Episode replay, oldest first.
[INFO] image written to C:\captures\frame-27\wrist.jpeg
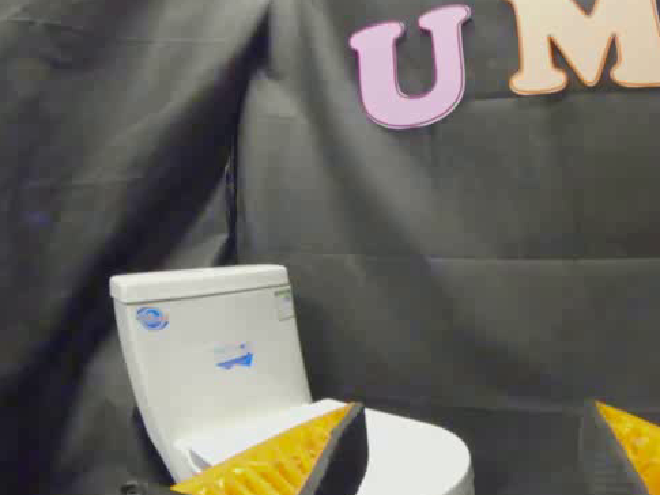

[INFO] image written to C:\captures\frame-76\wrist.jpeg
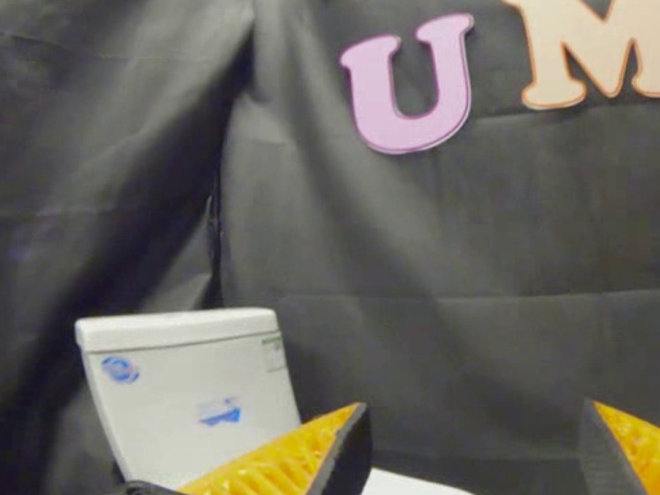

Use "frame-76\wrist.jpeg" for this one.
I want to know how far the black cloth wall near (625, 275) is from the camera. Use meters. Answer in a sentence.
By my estimate, the black cloth wall near (625, 275) is 0.590 metres from the camera.
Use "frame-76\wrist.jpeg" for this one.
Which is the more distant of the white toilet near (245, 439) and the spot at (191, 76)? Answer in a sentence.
When the white toilet near (245, 439) and the spot at (191, 76) are compared by camera distance, the farther is the spot at (191, 76).
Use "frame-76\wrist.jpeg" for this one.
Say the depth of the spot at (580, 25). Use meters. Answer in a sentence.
By my estimate, the spot at (580, 25) is 0.592 metres from the camera.
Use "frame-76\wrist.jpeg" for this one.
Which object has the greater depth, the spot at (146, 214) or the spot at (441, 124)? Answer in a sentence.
As for the spot at (146, 214) and the spot at (441, 124), the farther away is the spot at (146, 214).
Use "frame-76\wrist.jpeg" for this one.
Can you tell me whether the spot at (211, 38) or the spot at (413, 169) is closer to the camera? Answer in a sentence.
From the camera's viewpoint, the closer of the spot at (211, 38) and the spot at (413, 169) is the spot at (413, 169).
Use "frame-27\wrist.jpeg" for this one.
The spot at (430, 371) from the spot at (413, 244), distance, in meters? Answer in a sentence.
The spot at (430, 371) and the spot at (413, 244) are 0.314 metres apart.
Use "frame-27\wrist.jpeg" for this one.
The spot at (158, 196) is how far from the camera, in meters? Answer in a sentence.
The camera depth at the spot at (158, 196) is 0.978 metres.
